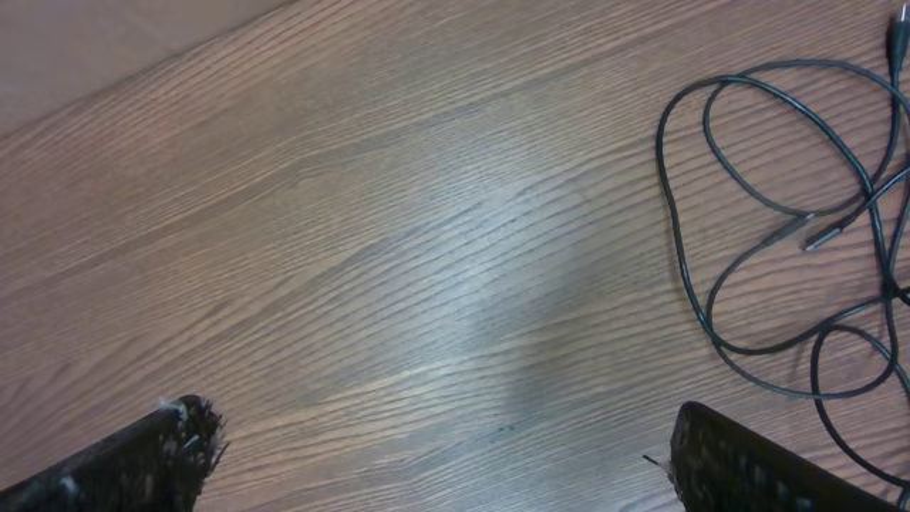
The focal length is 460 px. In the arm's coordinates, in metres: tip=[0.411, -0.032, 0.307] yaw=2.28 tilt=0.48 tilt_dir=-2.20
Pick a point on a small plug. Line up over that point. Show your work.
Small plug: at (822, 236)
Going straight down, the gripper lands at: (495, 308)
Offset right in the image ~ 0.268 m
Offset up in the image ~ 0.063 m
Image right, in the arm's axes = (cos(yaw), sin(yaw)) = (cos(2.28), sin(2.28)) = (-0.651, 0.759)
Image up, in the arm's axes = (-sin(yaw), cos(yaw)) = (-0.759, -0.651)
Move = offset right * image right + offset up * image up = 0.268 * (-0.651, 0.759) + 0.063 * (-0.759, -0.651) = (-0.222, 0.162) m
Target = tip + move = (0.411, -0.032) + (-0.222, 0.162) = (0.189, 0.130) m
Length of the move = sqrt((-0.222)**2 + 0.162**2) = 0.275 m
Lined up already (within 0.02 m)? 0.275 >= 0.02, so no
